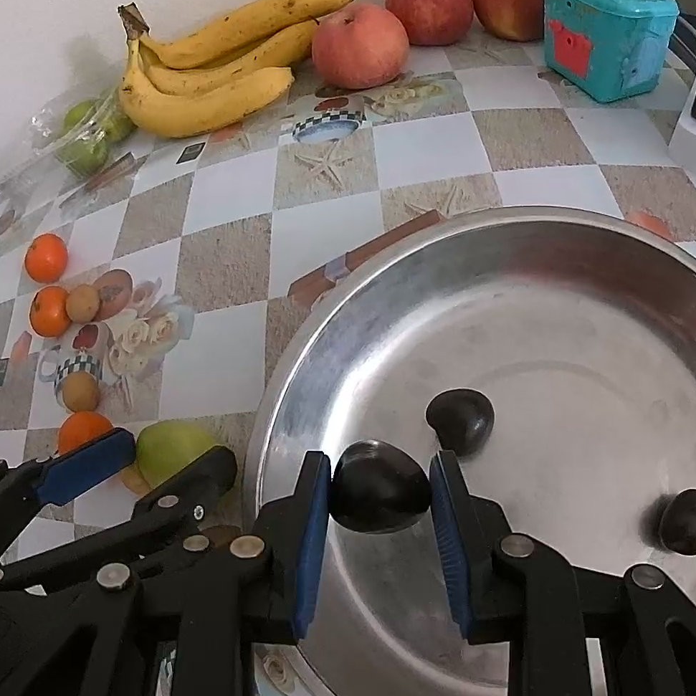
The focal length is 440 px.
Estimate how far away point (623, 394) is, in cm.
17.3
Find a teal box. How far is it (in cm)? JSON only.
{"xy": [610, 25], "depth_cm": 18.5}
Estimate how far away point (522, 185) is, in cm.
22.5
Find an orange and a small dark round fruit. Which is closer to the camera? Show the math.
Orange: at (44, 261), depth ≈ 26.5 cm
Small dark round fruit: at (462, 416), depth ≈ 16.7 cm
Compare the depths: 16.7 < 26.5
Answer: small dark round fruit
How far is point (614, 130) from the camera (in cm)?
23.3
